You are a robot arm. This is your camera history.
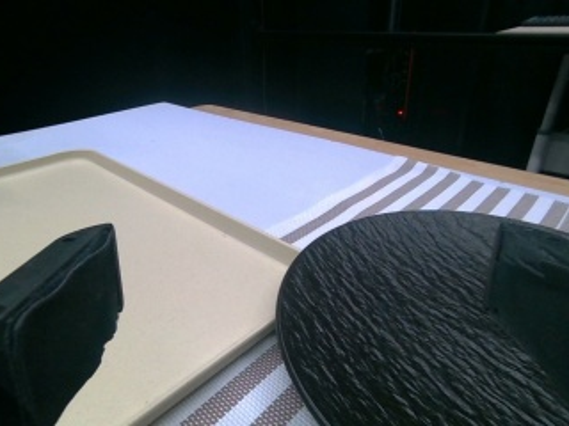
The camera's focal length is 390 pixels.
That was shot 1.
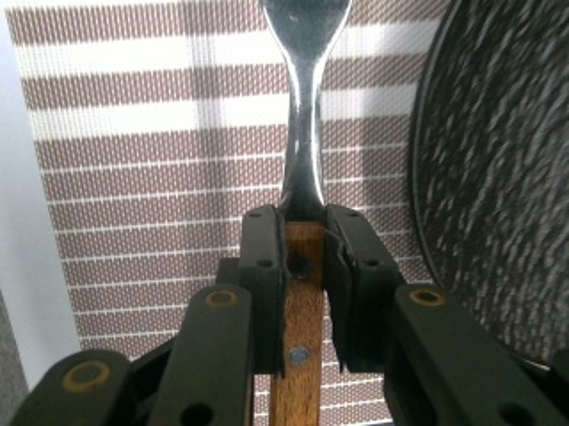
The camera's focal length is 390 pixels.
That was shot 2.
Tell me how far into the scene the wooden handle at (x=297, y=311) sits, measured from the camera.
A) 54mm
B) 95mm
B) 95mm
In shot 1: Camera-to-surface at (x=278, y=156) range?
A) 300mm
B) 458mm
B) 458mm
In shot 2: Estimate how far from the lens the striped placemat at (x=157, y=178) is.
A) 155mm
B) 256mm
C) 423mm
A) 155mm
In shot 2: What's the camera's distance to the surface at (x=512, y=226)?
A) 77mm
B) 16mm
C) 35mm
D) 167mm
D) 167mm
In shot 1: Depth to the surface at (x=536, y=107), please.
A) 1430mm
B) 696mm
A) 1430mm
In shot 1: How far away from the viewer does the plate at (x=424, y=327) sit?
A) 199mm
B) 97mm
A) 199mm
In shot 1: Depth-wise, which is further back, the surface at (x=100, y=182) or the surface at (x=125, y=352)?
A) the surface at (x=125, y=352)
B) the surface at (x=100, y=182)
B) the surface at (x=100, y=182)
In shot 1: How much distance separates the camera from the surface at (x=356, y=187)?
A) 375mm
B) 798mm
A) 375mm
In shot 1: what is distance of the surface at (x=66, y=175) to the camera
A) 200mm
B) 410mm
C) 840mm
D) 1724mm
B) 410mm
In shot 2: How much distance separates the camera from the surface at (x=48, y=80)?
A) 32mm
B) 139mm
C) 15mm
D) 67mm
B) 139mm
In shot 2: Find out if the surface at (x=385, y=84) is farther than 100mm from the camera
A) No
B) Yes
B) Yes
